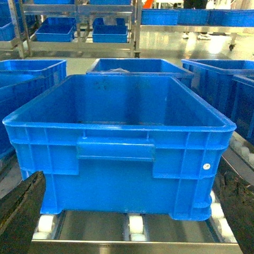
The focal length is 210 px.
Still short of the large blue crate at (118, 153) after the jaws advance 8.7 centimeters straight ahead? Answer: Yes.
